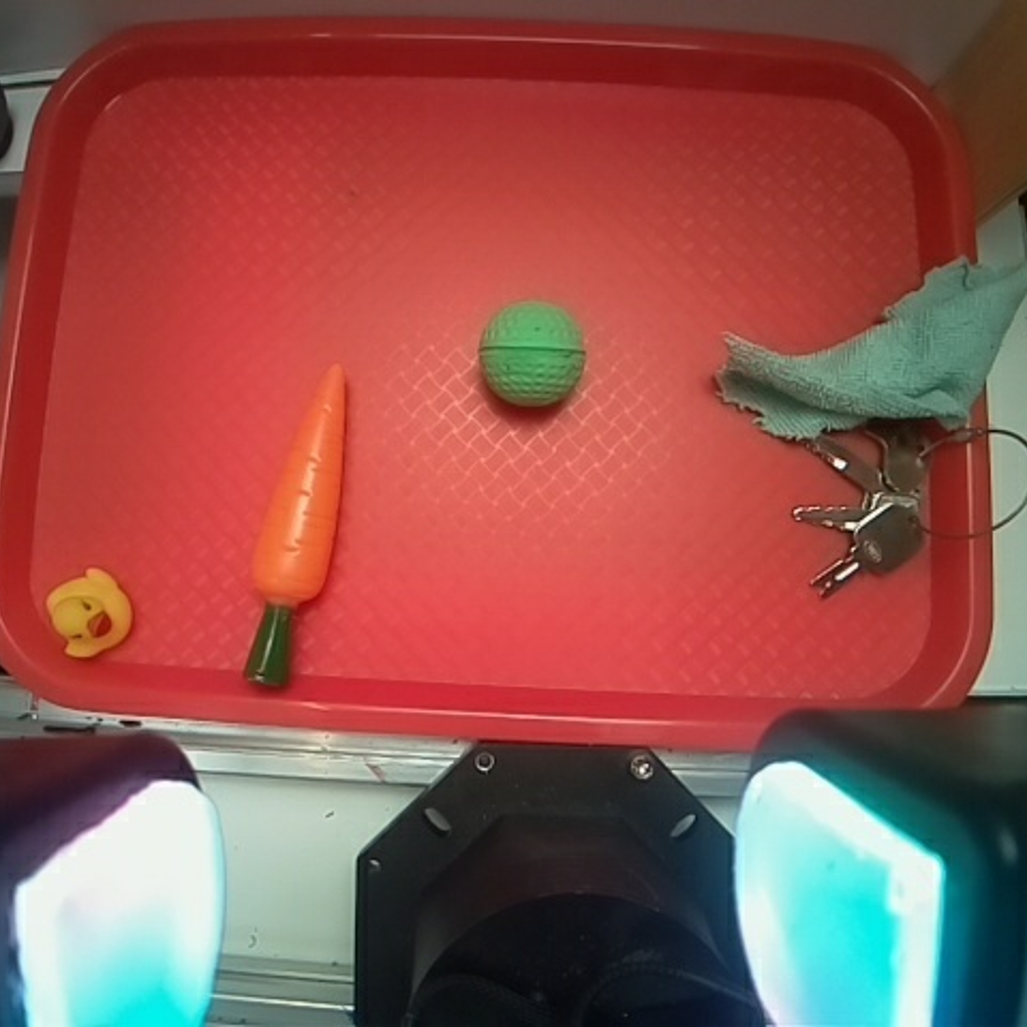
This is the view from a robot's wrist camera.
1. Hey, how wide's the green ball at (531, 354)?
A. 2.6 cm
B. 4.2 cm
B
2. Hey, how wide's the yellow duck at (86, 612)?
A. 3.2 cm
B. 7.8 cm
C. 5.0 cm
A
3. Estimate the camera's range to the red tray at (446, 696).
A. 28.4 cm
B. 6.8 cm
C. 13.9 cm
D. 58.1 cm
A
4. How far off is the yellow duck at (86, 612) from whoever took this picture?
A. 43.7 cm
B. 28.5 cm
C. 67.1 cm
B
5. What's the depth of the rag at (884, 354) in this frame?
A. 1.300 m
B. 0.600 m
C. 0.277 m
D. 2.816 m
C
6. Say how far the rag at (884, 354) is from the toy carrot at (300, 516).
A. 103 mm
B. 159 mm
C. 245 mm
C
